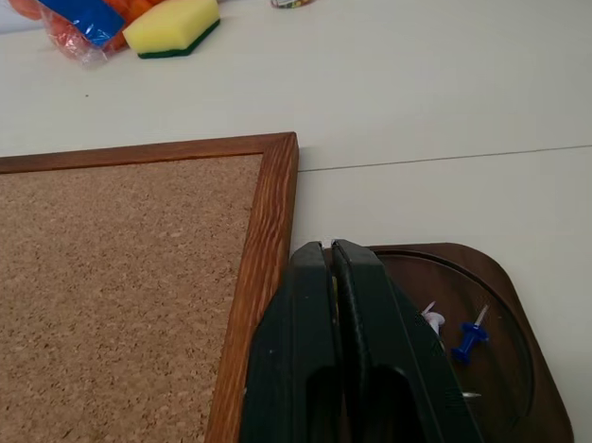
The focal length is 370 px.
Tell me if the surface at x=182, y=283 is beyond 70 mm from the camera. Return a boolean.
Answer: true
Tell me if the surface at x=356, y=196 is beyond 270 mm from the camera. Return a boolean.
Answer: false
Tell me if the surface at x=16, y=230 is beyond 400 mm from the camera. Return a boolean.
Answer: false
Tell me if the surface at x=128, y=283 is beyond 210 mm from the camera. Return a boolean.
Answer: false
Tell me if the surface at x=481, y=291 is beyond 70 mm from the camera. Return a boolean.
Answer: true
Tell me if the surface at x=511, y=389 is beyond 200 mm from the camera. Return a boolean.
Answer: false
